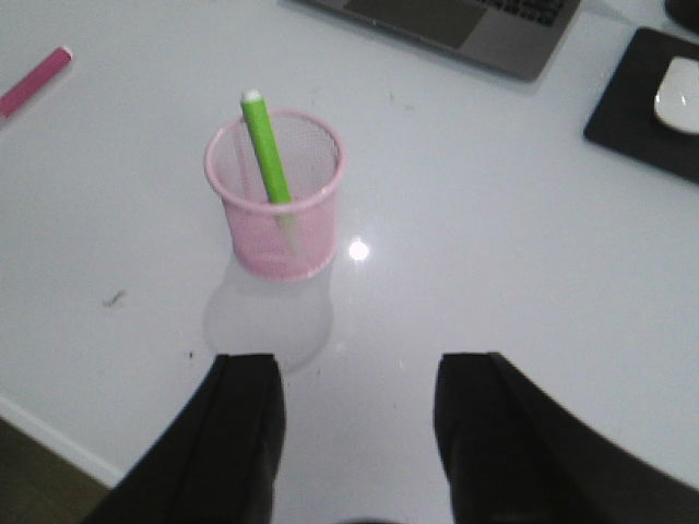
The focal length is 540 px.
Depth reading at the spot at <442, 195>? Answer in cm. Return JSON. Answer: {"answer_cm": 45.4}
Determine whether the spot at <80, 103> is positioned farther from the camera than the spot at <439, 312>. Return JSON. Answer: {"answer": true}
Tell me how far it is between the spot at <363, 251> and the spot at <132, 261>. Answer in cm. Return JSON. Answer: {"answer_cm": 17.6}
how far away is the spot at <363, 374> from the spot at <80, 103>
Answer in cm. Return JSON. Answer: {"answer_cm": 36.5}
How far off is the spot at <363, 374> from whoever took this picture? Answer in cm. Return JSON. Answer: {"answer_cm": 36.8}
